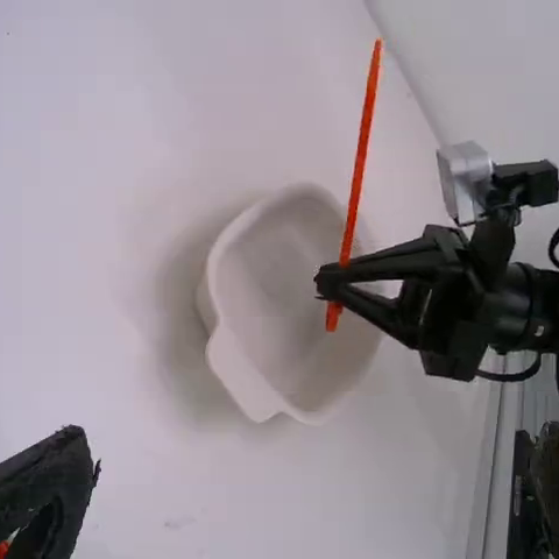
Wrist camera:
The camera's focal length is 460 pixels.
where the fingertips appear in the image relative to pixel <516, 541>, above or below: above
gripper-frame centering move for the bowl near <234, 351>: left by 44 millimetres; down by 73 millimetres
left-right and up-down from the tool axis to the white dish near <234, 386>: left by 42 millimetres; down by 86 millimetres
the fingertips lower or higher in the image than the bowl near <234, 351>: lower
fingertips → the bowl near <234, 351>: 166 millimetres
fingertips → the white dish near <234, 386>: 160 millimetres
